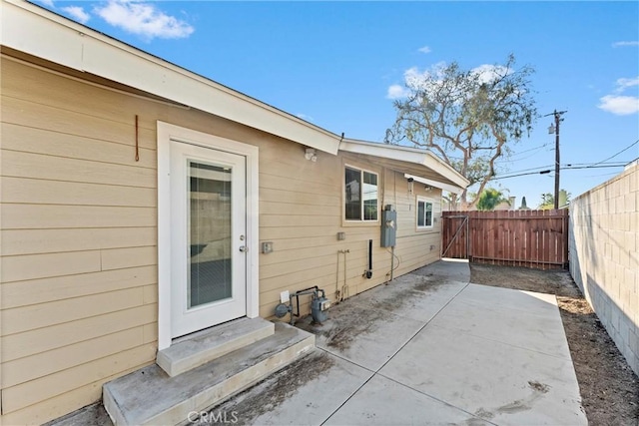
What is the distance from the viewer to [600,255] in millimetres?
3865

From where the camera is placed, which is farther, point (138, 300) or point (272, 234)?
point (272, 234)

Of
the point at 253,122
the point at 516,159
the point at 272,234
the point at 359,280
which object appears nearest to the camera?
the point at 253,122

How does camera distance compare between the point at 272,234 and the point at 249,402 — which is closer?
the point at 249,402

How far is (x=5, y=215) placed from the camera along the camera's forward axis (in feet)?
5.46

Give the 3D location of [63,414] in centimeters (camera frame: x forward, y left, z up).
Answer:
(187, 181, -143)

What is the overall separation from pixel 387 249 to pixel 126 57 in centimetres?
537

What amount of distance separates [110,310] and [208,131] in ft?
5.88

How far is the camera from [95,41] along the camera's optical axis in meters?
1.64

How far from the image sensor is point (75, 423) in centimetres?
182

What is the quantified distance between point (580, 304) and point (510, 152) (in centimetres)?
1155

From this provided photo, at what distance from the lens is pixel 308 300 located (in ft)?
12.8

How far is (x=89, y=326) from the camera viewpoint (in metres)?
1.98

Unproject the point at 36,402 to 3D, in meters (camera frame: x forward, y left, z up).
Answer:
(1.77, 1.90, -1.27)

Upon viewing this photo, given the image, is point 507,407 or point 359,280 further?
point 359,280

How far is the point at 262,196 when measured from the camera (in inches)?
127

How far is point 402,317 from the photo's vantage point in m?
3.86

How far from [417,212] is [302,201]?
4893 mm

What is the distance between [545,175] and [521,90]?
16.2 feet

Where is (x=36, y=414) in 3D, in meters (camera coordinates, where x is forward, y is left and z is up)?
(1.77, 1.90, -1.35)

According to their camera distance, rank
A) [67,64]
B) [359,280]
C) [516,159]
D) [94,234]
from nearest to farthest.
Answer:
[67,64] → [94,234] → [359,280] → [516,159]

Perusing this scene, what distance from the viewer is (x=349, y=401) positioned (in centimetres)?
208

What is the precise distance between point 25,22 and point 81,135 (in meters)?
0.71
